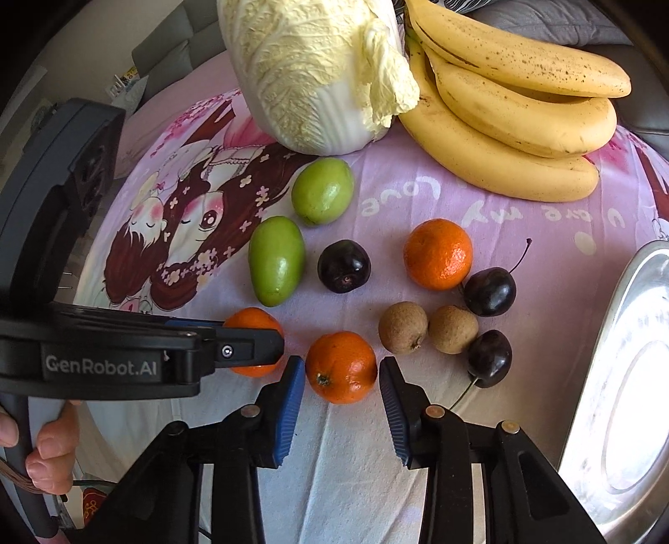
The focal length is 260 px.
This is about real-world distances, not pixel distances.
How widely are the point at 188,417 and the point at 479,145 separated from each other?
0.880 ft

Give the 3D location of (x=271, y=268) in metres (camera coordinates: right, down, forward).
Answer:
(-0.037, -0.014, 0.136)

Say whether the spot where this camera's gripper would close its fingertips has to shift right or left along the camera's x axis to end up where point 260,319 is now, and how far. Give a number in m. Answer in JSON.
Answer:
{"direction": "left", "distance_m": 0.042}

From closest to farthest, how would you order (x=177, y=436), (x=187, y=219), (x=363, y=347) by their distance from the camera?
(x=177, y=436), (x=363, y=347), (x=187, y=219)

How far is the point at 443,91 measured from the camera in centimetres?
10.3

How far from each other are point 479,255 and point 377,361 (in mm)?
81

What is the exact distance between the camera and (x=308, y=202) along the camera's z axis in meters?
0.145

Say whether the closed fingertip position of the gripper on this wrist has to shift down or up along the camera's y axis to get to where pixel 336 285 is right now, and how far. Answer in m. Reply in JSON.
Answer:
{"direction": "up", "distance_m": 0.041}

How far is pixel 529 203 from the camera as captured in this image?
12.5 cm

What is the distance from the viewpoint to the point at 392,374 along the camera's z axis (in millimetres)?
100

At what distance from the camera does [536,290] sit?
111mm

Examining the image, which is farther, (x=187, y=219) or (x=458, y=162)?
(x=187, y=219)

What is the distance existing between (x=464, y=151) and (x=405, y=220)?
0.191 ft

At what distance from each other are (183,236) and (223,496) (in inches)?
9.10

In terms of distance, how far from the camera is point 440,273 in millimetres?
112

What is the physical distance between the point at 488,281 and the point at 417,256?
36mm

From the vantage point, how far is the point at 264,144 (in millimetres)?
214

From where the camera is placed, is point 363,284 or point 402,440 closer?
point 402,440

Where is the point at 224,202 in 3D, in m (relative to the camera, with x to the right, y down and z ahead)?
(-0.102, -0.082, 0.203)

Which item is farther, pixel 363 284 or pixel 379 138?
pixel 379 138

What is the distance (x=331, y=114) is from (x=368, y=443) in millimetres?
182

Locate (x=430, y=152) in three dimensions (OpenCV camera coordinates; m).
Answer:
(0.058, -0.089, 0.137)

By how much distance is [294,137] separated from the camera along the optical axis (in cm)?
15.1

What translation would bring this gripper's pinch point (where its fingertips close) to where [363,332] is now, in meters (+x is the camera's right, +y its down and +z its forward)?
(0.012, -0.017, 0.006)

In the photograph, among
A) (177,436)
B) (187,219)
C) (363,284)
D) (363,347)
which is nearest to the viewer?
(177,436)

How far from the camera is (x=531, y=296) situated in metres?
0.111

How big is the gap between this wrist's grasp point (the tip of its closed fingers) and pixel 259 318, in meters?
0.049
